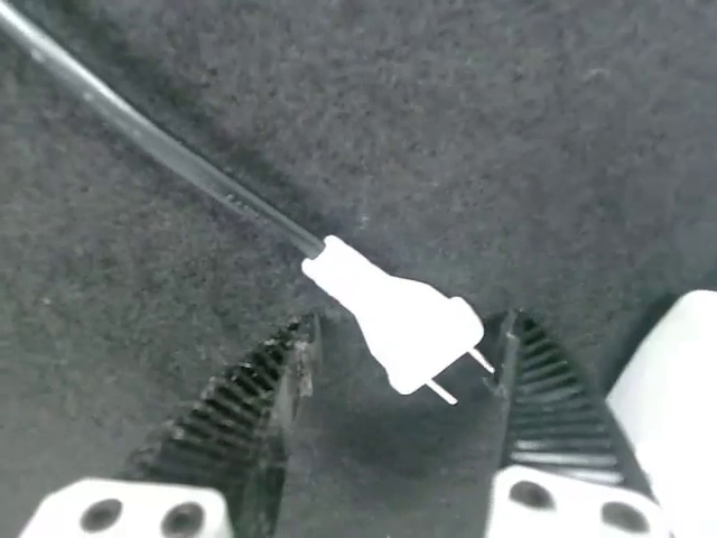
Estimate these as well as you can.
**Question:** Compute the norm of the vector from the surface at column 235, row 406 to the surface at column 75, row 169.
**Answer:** The distance is about 6 centimeters.

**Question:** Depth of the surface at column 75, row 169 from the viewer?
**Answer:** I'd estimate 10 centimeters.

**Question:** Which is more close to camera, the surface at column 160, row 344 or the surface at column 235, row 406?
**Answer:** The surface at column 235, row 406 is nearer the lens.

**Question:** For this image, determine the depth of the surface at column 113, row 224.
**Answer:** Close to 11 centimeters.

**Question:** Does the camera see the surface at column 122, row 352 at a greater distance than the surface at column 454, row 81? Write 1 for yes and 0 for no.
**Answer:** 1

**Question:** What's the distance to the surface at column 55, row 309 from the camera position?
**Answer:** The camera is 12 centimeters from the surface at column 55, row 309.

